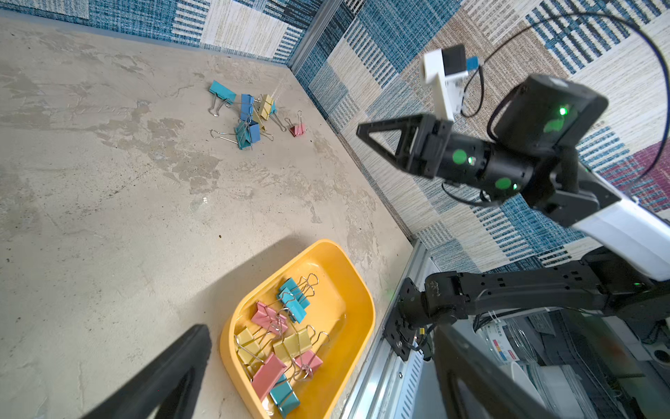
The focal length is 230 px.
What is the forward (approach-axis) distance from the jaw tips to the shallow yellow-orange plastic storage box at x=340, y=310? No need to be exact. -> 0.24 metres in the pointing direction.
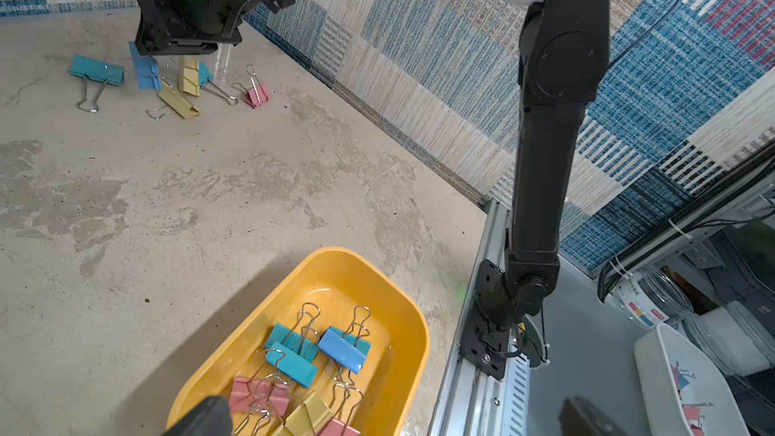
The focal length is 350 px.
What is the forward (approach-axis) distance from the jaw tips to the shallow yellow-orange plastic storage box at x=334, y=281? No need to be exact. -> 0.28 metres in the pointing direction.
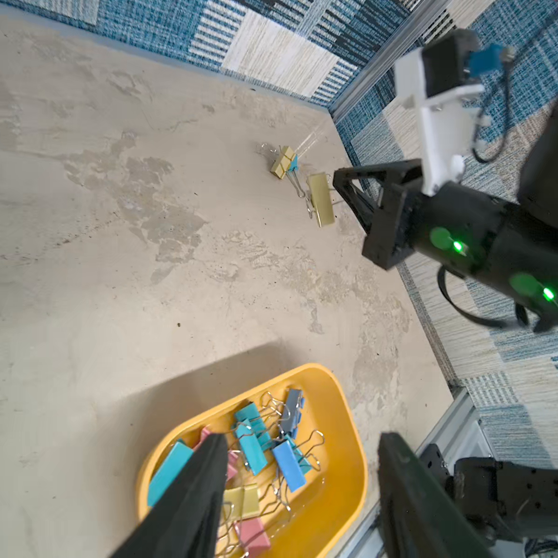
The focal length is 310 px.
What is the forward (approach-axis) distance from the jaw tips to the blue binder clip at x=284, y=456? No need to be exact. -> 0.16 metres in the pointing direction.
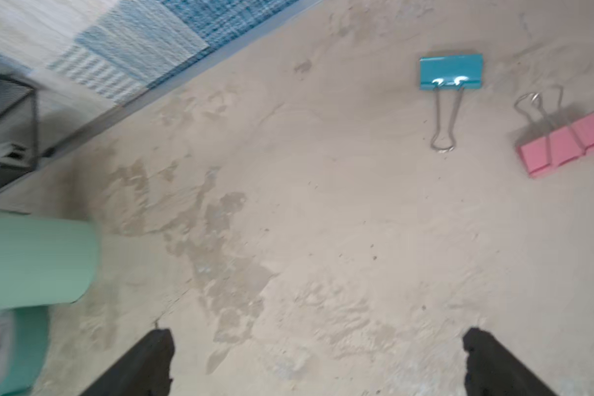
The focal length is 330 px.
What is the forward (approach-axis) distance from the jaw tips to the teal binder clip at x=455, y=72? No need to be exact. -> 0.23 metres in the pointing direction.
